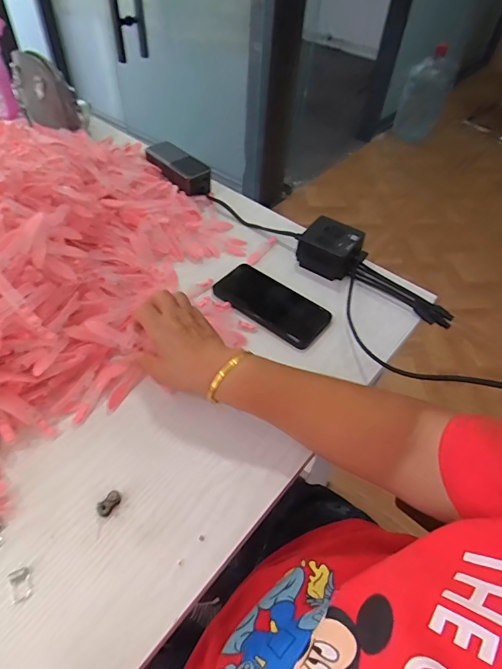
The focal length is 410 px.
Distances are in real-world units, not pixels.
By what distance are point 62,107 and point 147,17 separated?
1.442 metres

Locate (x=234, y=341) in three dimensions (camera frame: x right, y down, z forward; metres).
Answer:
(-0.020, 0.009, 0.514)

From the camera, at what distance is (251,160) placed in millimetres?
1913

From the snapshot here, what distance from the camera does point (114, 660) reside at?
0.316m

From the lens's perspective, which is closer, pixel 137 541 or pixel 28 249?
pixel 137 541

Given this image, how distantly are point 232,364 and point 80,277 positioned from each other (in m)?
0.212

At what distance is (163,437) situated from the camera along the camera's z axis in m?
0.441

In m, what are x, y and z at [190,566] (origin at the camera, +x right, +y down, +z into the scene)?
(-0.052, 0.203, 0.361)

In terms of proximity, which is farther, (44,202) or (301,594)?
(44,202)

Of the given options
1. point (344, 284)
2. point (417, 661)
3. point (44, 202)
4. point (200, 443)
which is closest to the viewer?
point (417, 661)

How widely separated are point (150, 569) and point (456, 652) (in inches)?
9.51

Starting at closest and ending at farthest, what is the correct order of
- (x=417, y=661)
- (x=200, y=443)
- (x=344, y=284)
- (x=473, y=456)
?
(x=417, y=661) → (x=473, y=456) → (x=200, y=443) → (x=344, y=284)

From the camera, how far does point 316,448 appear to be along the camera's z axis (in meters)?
0.405

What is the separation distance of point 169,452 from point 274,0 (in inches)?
57.90

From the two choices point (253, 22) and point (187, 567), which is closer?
point (187, 567)

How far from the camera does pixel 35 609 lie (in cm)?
33.8

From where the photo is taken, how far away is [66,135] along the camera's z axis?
2.193 feet

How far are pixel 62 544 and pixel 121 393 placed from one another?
0.156 meters

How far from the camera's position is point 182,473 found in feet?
1.353

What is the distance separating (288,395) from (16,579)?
0.923 ft

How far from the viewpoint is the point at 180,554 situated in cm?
36.8

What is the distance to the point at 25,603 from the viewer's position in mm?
340

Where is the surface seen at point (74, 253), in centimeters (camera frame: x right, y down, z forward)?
(-20.9, -9.6, 49.0)
